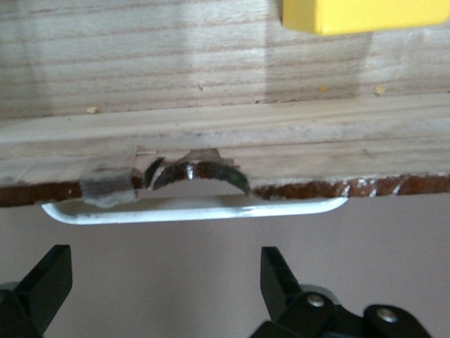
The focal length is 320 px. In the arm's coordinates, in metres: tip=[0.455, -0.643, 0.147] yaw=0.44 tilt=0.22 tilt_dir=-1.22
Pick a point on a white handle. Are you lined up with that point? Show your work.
White handle: pixel (195, 210)
Where the gripper would land: (173, 205)
Error right in the picture ~ 0.016 m
Error up in the picture ~ -0.003 m
Picture right, in the arm's axes = (cos(yaw), sin(yaw)) = (cos(0.44), sin(0.44)) = (0.905, 0.426)
Picture up, in the arm's axes = (-sin(yaw), cos(yaw)) = (-0.426, 0.905)
Move = error right * picture right + error up * picture up = 0.016 * (0.905, 0.426) + (-0.003) * (-0.426, 0.905) = (0.016, 0.004) m
New position = tip + move = (0.455, -0.643) + (0.016, 0.004) = (0.471, -0.639) m
Distance to move = sqrt(0.016**2 + 0.004**2) = 0.016 m
Lined up (within 0.02 m)? 0.016 < 0.02, so yes
